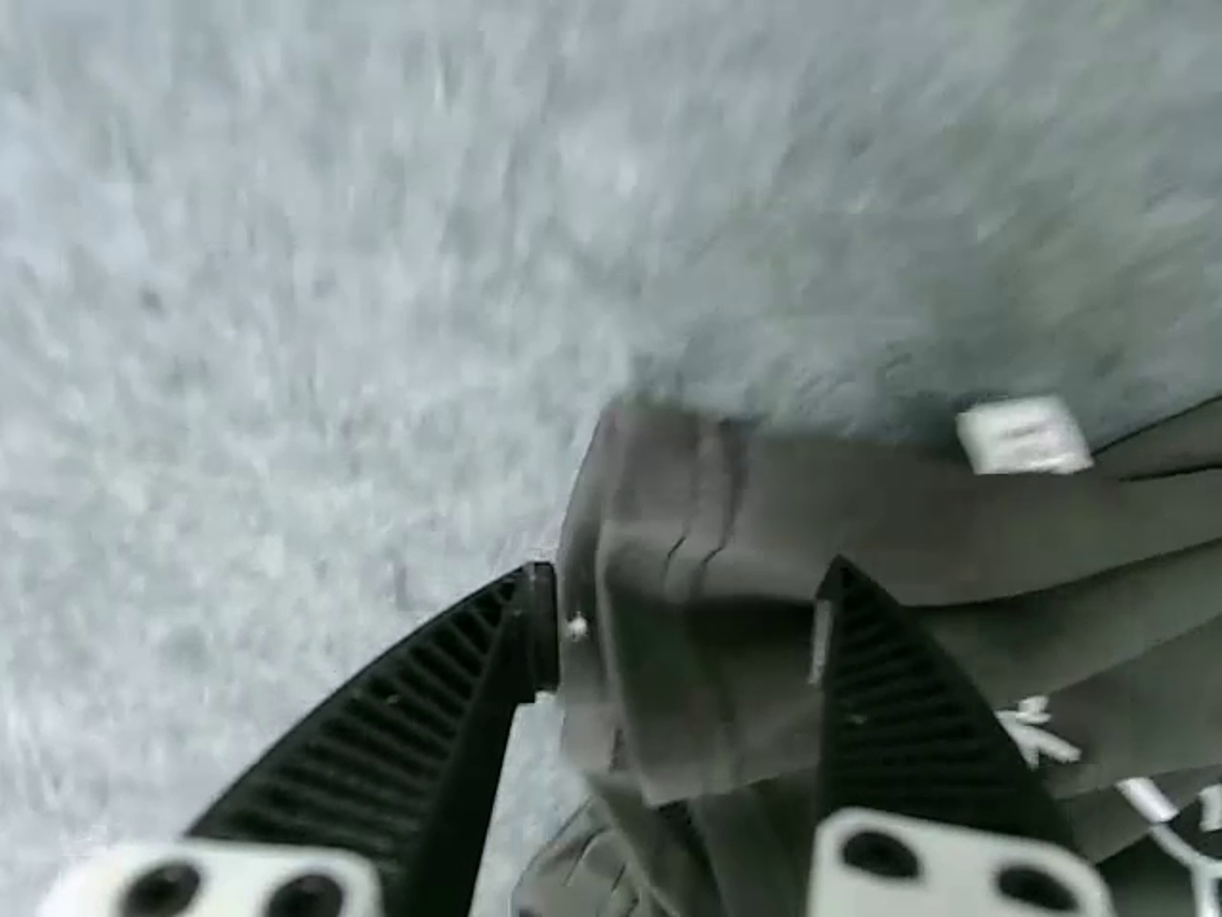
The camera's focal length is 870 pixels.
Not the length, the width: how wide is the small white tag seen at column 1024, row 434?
Looks like 1.3 cm.
